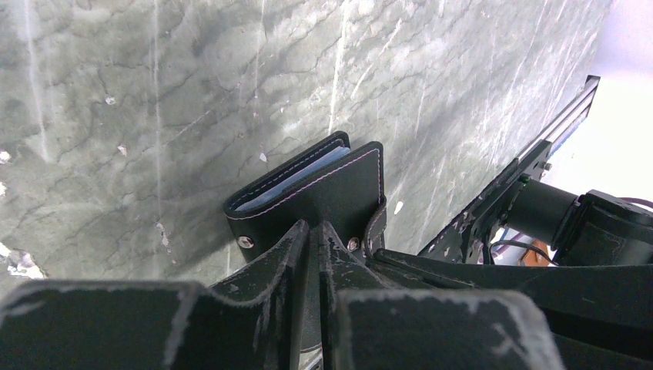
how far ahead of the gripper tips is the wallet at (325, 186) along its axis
About 1.3 centimeters, forward only.

